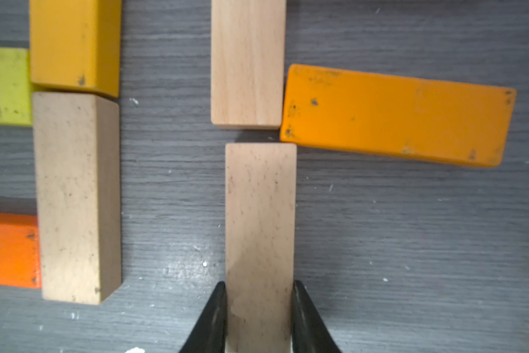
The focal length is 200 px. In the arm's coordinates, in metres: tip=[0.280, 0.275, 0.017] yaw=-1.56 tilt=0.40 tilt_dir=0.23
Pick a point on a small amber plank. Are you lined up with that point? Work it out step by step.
Small amber plank: pixel (431, 120)
Going straight down, the gripper lands at: (264, 290)
Gap right in the image: about 0.067 m
Gap up in the image: about 0.074 m
Image right, in the arm's axes = (cos(yaw), sin(yaw)) = (cos(-1.56), sin(-1.56)) = (0.011, -1.000)
Image up, in the arm's axes = (-sin(yaw), cos(yaw)) = (1.000, 0.011)
Move = gap right * image right + gap up * image up = 0.067 * (0.011, -1.000) + 0.074 * (1.000, 0.011) = (0.075, -0.066) m
Target = tip + move = (0.280, 0.275) + (0.075, -0.066) = (0.355, 0.209) m
Distance to move = sqrt(0.075^2 + (-0.066)^2) = 0.100 m
Lined up (within 0.02 m)? 0.100 >= 0.02, so no
